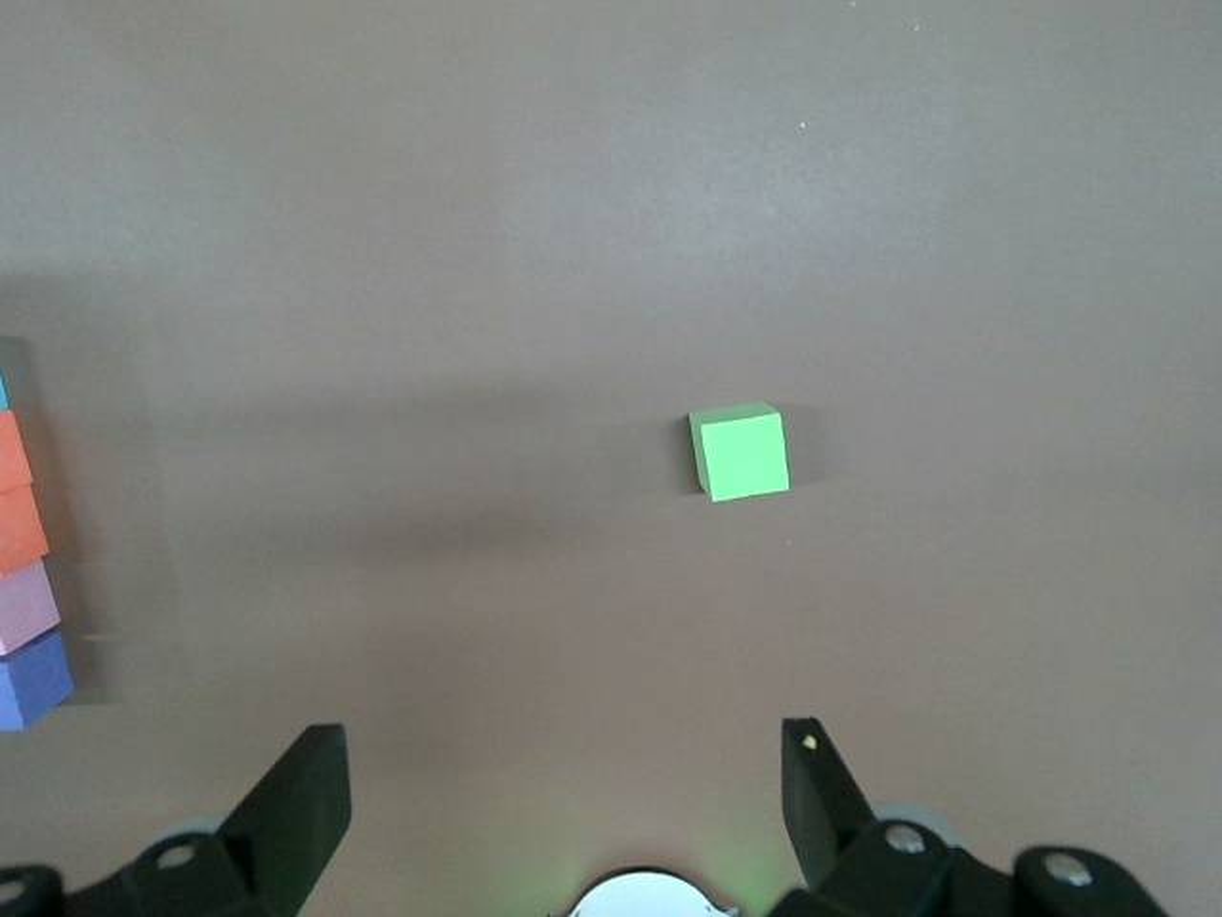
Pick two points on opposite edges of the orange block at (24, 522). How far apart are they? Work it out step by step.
Real size ≈ 6.3 cm
Edge pixels: (24, 488), (24, 566)
Apparent size = 566 − 488 = 78 px
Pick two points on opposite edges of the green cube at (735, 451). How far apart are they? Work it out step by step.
Real size ≈ 6.6 cm
Edge pixels: (695, 458), (784, 444)
Apparent size = √((784 − 695)² + (458 − 444)²) = 90 px
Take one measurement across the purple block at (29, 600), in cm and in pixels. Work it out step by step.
Real size ≈ 6.2 cm
Edge pixels: (29, 564), (29, 640)
Apparent size = 640 − 564 = 76 px
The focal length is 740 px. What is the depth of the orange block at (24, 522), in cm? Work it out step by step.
Distance from the camera = focal length × real size / apparent size = 740 × 6.3 / 78 = 59.8 cm
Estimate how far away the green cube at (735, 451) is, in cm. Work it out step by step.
Distance from the camera = focal length × real size / apparent size = 740 × 6.6 / 90 = 54.3 cm
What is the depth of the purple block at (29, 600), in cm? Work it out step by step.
Distance from the camera = focal length × real size / apparent size = 740 × 6.2 / 76 = 60.4 cm
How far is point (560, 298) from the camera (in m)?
0.57
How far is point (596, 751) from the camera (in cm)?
66.7
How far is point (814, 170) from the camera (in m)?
0.55
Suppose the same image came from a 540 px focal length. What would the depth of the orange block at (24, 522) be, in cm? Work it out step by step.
Distance from the camera = focal length × real size / apparent size = 540 × 6.3 / 78 = 43.6 cm
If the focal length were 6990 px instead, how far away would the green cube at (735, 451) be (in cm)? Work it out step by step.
Distance from the camera = focal length × real size / apparent size = 6990 × 6.6 / 90 = 512.6 cm
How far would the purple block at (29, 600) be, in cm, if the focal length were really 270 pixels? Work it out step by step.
Distance from the camera = focal length × real size / apparent size = 270 × 6.2 / 76 = 22.0 cm
